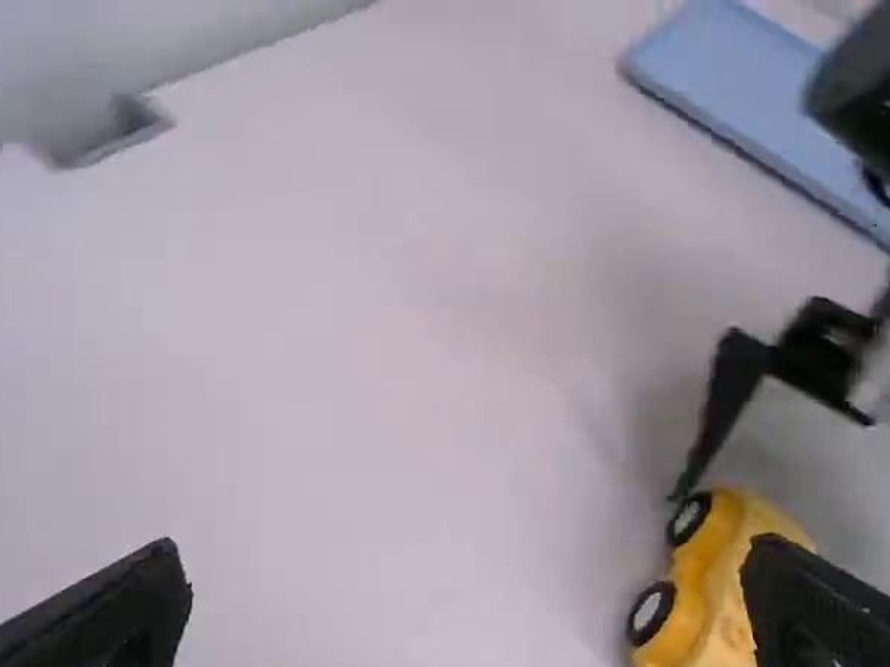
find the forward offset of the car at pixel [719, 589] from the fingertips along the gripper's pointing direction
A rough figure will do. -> 9 centimetres
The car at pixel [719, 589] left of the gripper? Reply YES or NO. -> NO
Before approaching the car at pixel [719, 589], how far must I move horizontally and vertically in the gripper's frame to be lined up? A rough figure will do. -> right by 10 centimetres; down by 10 centimetres
